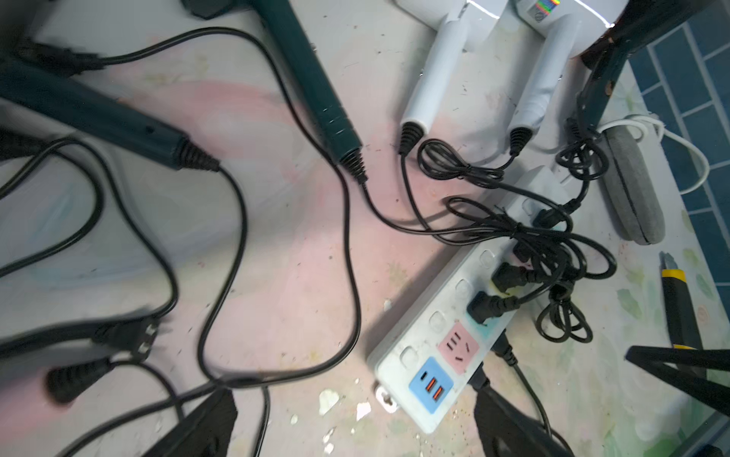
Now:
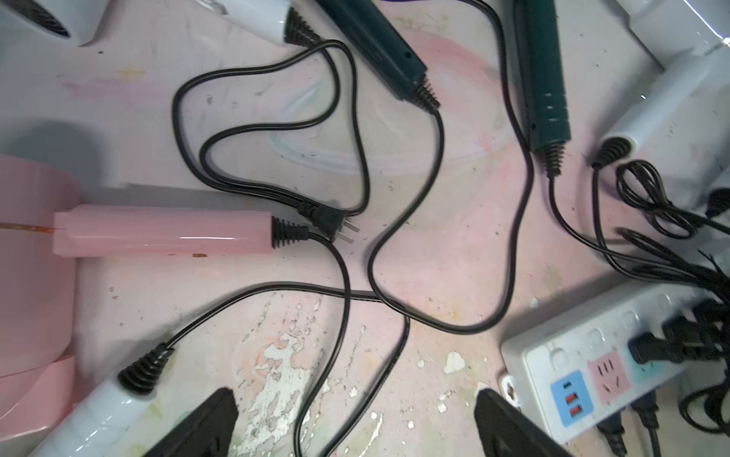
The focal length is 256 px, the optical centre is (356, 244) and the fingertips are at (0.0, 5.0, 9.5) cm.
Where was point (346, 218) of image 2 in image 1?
[152, 325]
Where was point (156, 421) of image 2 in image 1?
out of view
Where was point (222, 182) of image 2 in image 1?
out of view
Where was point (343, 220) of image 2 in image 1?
[148, 330]
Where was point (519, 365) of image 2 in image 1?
[377, 380]
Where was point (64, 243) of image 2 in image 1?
out of view
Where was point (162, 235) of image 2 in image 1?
out of view
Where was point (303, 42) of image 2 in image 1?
[22, 153]
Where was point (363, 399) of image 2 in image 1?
out of view
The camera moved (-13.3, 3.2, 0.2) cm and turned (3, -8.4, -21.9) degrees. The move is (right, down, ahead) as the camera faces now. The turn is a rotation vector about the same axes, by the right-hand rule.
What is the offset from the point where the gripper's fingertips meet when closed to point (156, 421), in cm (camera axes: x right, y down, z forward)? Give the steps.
Same point in image 1: out of view, so can't triangulate
Estimated depth ≈ 18.8 cm
Right of the camera ≈ -14.8 cm
Down from the camera ≈ 12.2 cm
Offset = (right, down, depth) - fingertips = (-14.8, 12.2, 18.8) - (0.0, 5.0, 9.5) = (-14.8, 7.2, 9.3) cm
If I closed now, would that point be between the fingertips? no
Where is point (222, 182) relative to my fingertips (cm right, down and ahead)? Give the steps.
Same point in image 1: out of view, so can't triangulate
Estimated depth ≈ 21.3 cm
Right of the camera ≈ -11.2 cm
Down from the camera ≈ -4.8 cm
Offset = (right, down, depth) - fingertips = (-11.2, -4.8, 21.3) - (0.0, 5.0, 9.5) = (-11.2, -9.8, 11.8) cm
If I closed now, would that point be between the fingertips? no
